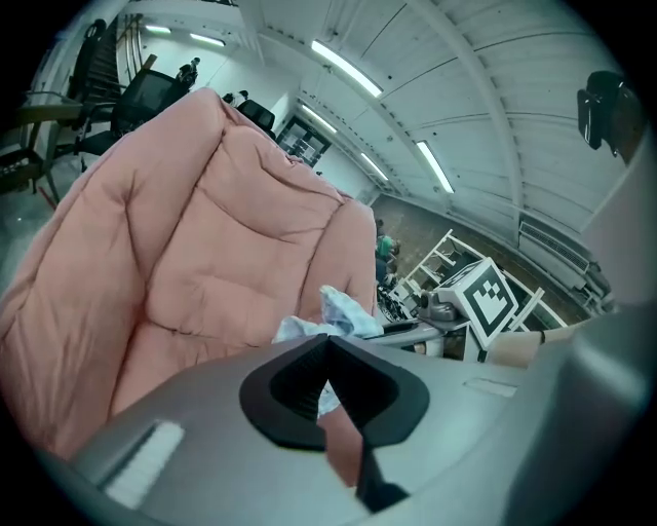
1. Point x=191, y=233 — depth?
Approximately 0.270 metres
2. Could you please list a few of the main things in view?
Armchair, cloth, marker cube, office chairs, ceiling lights
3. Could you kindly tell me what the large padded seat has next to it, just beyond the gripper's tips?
A light blue and white cloth
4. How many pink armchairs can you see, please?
One
5. Which is closest to the camera between the cloth at pixel x=340, y=309 and the pink padded armchair at pixel x=204, y=237?
The cloth
6. Distance from the pink padded armchair at pixel x=204, y=237 to point x=237, y=210?
Approximately 0.098 metres
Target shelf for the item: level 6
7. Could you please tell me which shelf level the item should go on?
Level 6
